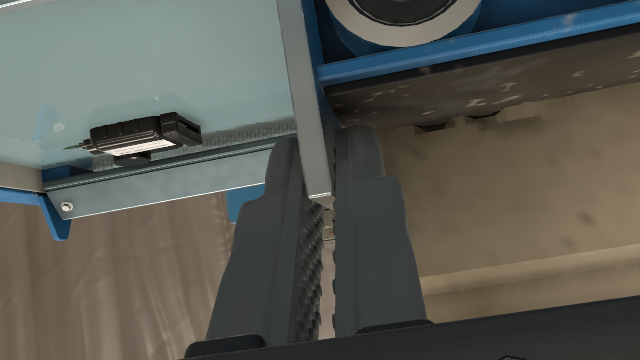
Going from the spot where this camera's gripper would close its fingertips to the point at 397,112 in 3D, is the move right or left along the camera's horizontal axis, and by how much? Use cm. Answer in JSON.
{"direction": "right", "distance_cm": 2.0}

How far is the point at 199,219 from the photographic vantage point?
2.59 meters

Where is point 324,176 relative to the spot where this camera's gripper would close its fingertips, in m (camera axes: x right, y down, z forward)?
(-0.002, 0.004, -0.030)

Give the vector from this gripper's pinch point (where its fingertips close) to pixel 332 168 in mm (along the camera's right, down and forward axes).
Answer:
(0, 2, -23)

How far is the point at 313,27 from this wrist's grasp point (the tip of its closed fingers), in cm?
3.6

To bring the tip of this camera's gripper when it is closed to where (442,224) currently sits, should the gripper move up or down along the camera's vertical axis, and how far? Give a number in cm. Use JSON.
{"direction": "down", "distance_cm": 1.9}

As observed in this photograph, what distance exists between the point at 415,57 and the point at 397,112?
34mm

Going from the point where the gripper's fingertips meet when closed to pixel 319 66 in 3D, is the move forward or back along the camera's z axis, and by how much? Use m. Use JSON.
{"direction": "back", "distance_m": 0.024}

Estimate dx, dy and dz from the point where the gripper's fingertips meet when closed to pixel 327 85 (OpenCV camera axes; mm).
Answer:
(-1, -18, -20)

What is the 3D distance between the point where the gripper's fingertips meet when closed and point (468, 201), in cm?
4.9

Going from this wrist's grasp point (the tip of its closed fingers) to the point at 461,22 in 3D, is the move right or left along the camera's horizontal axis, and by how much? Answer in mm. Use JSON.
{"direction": "right", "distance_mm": 30}

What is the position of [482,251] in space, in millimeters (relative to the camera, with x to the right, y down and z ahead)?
(50, 22, 170)

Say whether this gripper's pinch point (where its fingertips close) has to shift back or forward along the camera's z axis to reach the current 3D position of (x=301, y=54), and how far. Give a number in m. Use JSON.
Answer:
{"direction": "back", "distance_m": 0.026}

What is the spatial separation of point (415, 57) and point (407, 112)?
36 mm

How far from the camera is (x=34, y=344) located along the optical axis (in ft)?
8.82

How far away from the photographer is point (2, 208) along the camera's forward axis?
2.79m

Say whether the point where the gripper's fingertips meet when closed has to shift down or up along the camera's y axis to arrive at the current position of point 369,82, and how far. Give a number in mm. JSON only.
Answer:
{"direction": "up", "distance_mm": 18}

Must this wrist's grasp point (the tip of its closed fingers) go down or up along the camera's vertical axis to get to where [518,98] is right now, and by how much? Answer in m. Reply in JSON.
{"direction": "up", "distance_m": 0.020}

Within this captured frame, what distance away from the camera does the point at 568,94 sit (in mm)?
170

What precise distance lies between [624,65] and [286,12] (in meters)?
0.09
